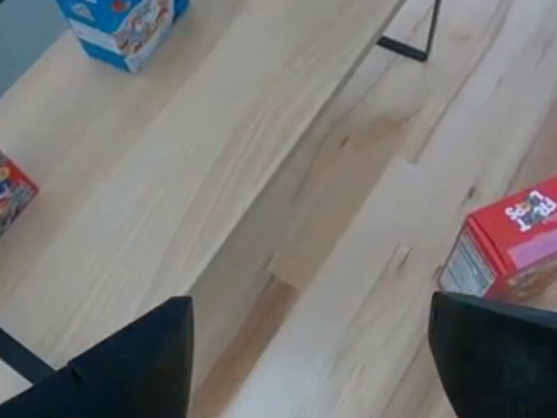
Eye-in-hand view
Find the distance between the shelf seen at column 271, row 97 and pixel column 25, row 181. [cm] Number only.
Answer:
16.1
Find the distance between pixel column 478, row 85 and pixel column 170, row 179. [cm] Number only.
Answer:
32.7
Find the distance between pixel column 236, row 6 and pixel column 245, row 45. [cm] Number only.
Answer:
3.8
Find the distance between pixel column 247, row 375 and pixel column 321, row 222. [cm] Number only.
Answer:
14.2
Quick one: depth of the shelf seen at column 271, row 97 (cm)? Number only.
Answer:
36.4
